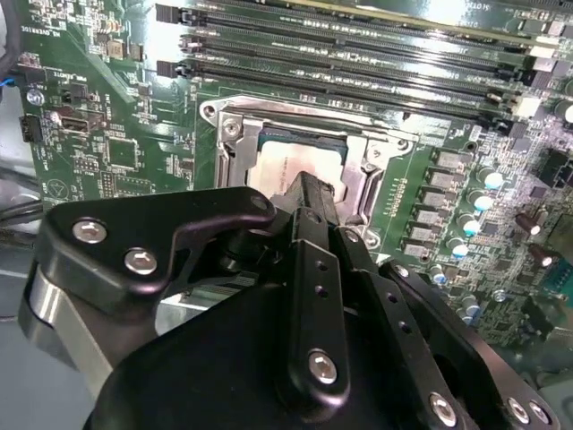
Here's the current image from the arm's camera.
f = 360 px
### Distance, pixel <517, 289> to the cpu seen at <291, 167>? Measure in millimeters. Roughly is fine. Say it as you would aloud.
One hundred fifty-five millimetres

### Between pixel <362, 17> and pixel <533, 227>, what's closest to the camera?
Pixel <362, 17>

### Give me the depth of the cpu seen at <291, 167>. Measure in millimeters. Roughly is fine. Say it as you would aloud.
One hundred seventy-five millimetres

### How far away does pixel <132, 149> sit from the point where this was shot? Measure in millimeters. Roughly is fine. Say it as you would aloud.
One hundred eighty-seven millimetres

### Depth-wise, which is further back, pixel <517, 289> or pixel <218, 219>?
Pixel <517, 289>

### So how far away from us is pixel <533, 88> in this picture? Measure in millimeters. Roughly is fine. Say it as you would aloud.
One hundred forty-one millimetres

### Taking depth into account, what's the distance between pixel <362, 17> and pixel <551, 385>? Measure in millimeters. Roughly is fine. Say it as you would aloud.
One hundred ninety-nine millimetres

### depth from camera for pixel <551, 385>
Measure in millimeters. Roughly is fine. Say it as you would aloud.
One hundred seventy-six millimetres

